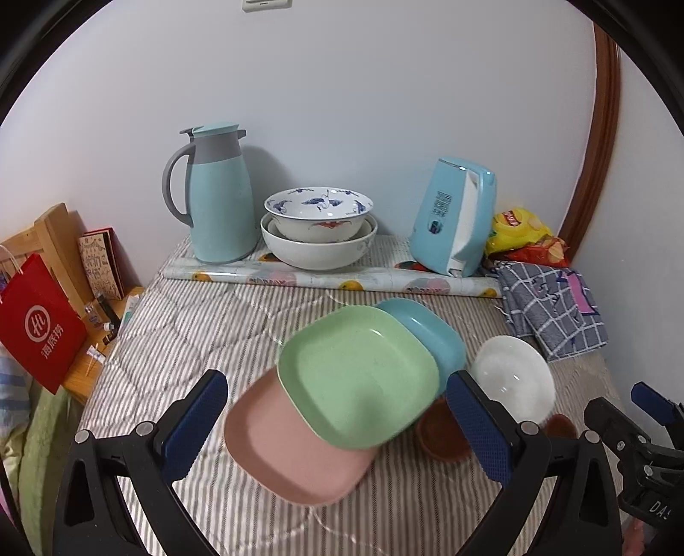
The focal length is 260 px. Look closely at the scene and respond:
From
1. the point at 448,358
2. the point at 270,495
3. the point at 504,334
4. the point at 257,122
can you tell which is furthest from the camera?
the point at 257,122

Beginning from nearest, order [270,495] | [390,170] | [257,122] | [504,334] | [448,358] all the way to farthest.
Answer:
[270,495] → [448,358] → [504,334] → [257,122] → [390,170]

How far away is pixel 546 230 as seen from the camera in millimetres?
412

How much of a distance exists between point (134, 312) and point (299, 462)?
0.352 meters

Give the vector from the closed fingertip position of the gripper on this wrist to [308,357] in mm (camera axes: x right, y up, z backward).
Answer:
(-31, -28, -143)

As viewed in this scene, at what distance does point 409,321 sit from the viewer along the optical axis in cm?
35.6

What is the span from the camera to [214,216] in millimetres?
381

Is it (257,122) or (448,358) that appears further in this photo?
(257,122)

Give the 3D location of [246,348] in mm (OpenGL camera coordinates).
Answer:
(-117, -65, -319)

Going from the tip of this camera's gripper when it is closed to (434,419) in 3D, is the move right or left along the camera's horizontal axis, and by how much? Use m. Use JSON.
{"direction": "right", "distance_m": 0.100}

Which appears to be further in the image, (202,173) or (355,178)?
(355,178)

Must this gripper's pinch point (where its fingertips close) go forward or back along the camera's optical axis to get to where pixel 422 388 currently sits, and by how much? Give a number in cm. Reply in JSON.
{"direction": "forward", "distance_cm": 10.7}

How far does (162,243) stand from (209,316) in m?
0.369

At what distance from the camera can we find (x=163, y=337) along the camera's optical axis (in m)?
0.315

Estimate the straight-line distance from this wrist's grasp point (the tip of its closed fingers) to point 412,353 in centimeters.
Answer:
15.7

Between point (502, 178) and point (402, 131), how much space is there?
0.842 ft

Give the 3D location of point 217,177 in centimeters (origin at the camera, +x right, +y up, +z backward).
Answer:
(-18.7, 18.6, -34.7)

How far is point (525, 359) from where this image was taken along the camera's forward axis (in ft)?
0.886

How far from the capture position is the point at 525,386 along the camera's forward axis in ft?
0.857

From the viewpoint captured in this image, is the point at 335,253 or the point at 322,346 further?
the point at 335,253

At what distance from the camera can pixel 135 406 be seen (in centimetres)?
23.3

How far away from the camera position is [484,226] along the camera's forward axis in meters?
0.322

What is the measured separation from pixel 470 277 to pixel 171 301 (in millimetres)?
503

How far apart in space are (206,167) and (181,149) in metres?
0.057

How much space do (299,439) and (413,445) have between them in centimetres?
11.9

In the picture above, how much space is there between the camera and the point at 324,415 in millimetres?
236

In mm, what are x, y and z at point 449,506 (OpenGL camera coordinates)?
(111, -209, -184)
